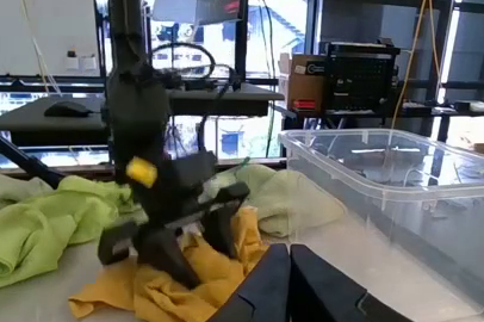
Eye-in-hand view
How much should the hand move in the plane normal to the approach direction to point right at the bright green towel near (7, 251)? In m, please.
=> left by 0.29 m, down by 0.15 m
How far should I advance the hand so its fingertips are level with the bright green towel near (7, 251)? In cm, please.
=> 28 cm
